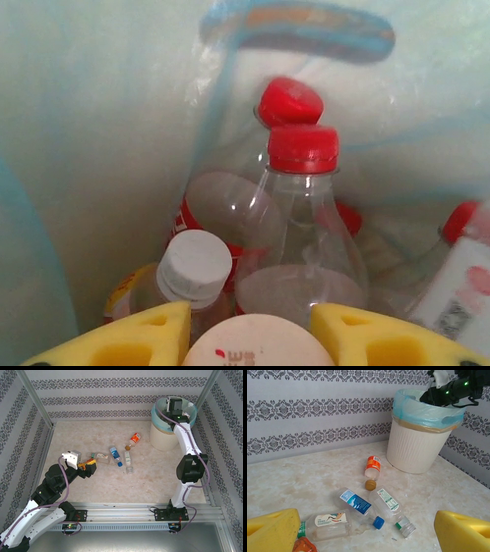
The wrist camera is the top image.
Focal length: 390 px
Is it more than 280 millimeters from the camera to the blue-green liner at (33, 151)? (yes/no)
no
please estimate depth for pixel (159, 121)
173 millimeters
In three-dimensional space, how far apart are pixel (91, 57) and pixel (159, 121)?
48 millimeters
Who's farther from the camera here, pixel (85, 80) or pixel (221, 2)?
pixel (221, 2)
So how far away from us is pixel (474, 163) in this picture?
182 millimeters
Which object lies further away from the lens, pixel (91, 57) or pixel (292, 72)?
pixel (292, 72)
